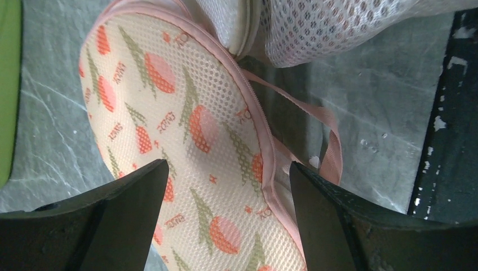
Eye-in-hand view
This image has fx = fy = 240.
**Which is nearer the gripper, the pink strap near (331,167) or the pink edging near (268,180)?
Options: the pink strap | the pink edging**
the pink edging

